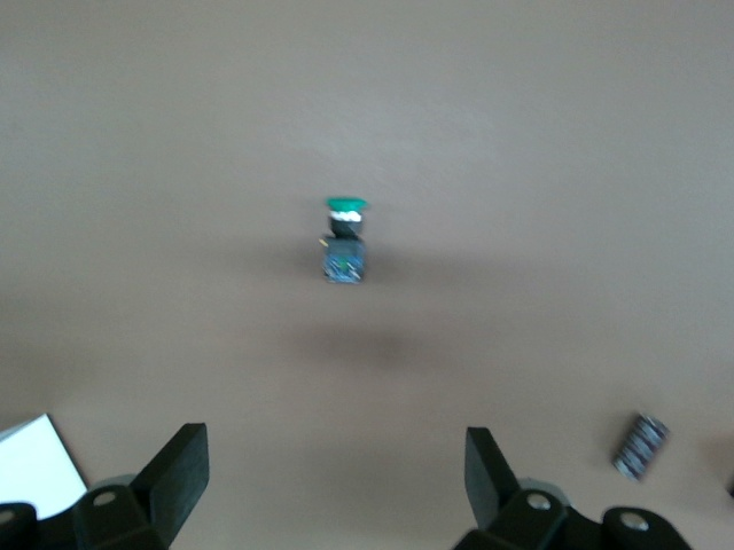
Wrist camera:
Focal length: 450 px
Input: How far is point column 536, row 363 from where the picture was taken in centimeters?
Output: 45.5
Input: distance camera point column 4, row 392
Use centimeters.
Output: 48.2
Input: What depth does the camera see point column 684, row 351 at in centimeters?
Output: 44.8
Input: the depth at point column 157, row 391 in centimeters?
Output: 47.5
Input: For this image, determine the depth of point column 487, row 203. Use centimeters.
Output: 42.8
